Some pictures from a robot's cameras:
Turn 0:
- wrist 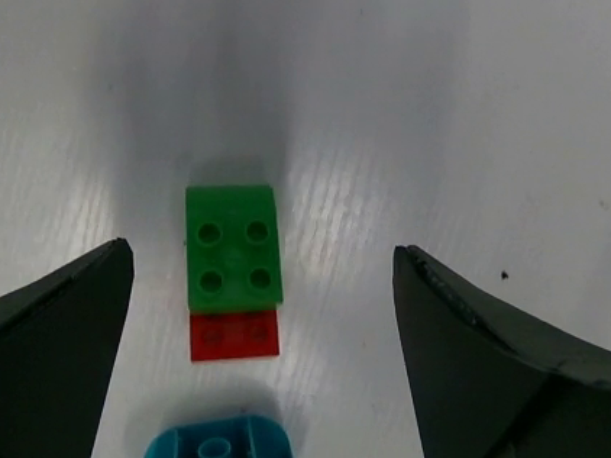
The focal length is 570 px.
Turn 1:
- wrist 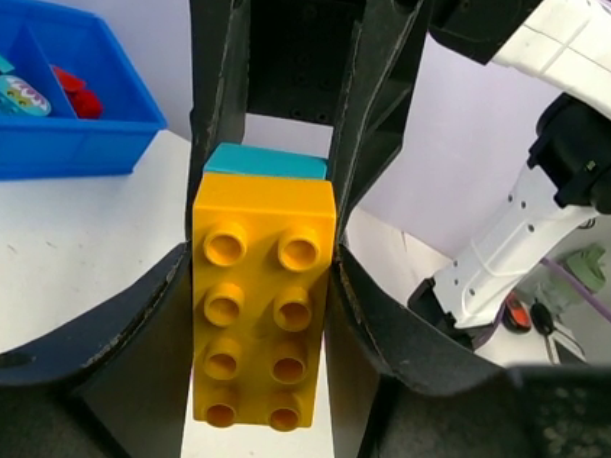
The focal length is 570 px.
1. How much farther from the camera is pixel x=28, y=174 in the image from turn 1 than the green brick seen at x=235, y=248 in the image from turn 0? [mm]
360 mm
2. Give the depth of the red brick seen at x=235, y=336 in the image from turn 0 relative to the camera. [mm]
Roughly 199 mm
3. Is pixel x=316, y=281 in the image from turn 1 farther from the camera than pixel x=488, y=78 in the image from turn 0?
No
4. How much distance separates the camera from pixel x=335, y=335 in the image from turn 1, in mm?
Roughly 116 mm
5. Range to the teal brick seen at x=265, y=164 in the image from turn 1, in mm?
Roughly 148 mm
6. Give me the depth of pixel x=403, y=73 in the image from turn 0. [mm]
Roughly 214 mm
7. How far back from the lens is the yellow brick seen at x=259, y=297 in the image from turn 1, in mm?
Roughly 131 mm
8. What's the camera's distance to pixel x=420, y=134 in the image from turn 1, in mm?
Roughly 831 mm
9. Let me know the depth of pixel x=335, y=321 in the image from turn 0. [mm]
Roughly 238 mm
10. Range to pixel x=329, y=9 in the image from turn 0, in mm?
Roughly 202 mm
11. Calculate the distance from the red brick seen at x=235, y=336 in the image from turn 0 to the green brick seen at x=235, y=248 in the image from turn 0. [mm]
Roughly 33 mm
